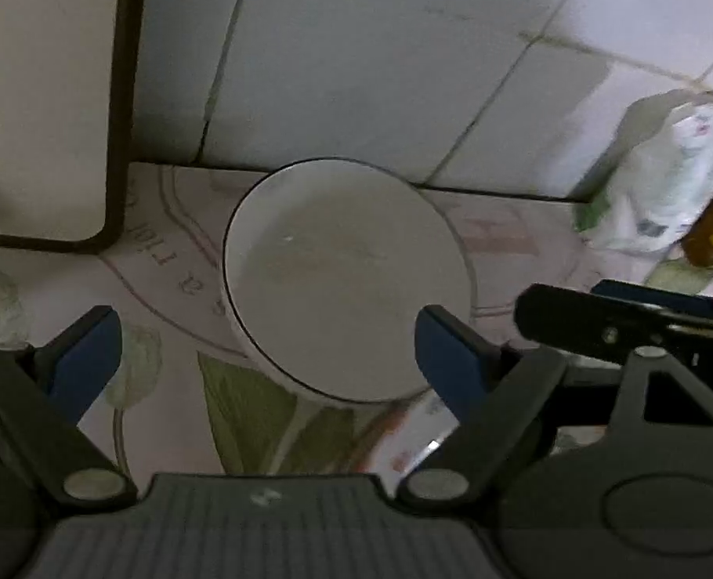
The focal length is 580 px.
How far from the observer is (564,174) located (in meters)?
0.417

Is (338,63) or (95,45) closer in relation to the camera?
(95,45)

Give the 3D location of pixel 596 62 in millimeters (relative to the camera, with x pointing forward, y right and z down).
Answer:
(311, 149, -128)

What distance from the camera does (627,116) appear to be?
1.191 feet

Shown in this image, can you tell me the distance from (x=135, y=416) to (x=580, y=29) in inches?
11.79

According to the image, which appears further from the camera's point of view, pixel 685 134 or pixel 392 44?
pixel 685 134

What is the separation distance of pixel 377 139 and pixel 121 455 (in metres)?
0.231

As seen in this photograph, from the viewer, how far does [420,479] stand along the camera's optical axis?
6.8 cm

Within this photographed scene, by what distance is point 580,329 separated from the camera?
0.522 ft

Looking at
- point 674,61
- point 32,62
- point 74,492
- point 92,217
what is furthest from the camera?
point 674,61

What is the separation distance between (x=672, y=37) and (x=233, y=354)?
0.311 m

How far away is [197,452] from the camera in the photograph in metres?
0.248

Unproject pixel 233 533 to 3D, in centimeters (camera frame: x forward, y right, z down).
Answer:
(5.7, -1.2, 2.6)

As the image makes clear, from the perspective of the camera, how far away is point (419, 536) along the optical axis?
5.9 centimetres

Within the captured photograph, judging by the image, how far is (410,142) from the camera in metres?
0.355

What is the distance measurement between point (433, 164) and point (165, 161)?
0.569 ft

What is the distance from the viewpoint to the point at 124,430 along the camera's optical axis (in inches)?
9.39

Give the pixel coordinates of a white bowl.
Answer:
[346,280]
